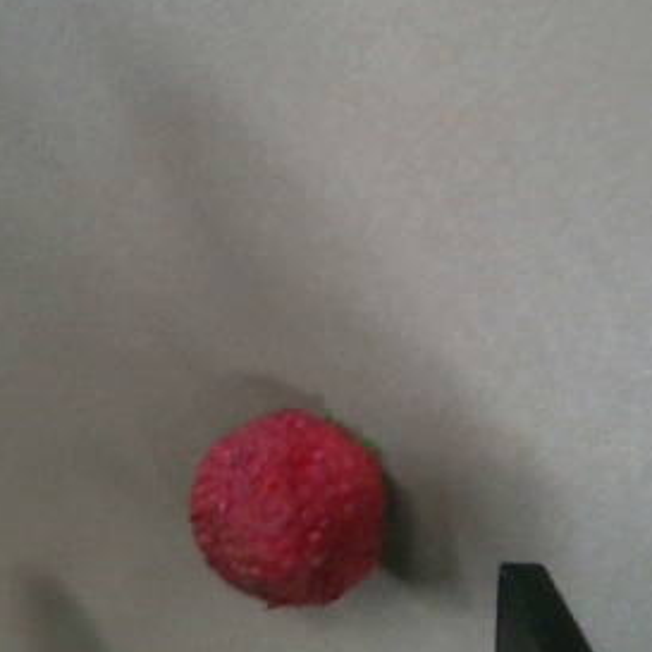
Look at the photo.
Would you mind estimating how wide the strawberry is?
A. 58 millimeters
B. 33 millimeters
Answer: B
